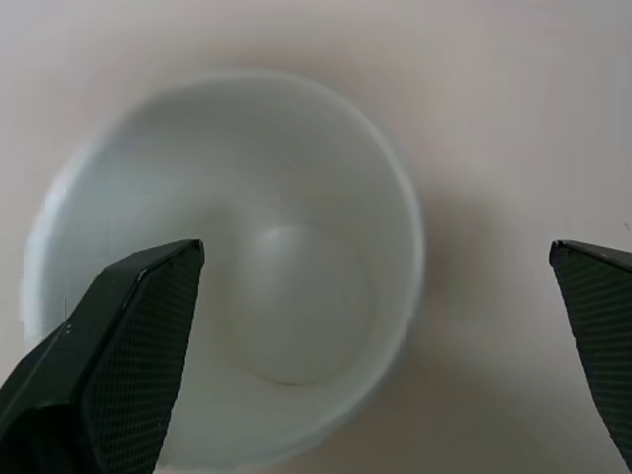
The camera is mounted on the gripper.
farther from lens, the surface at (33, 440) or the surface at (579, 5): The surface at (579, 5)
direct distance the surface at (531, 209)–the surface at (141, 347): 143 millimetres
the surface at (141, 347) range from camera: 74 millimetres
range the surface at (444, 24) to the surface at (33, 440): 188 millimetres
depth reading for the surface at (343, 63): 197 millimetres
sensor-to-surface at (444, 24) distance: 194 millimetres
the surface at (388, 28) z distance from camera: 197 millimetres
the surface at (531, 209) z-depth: 176 millimetres
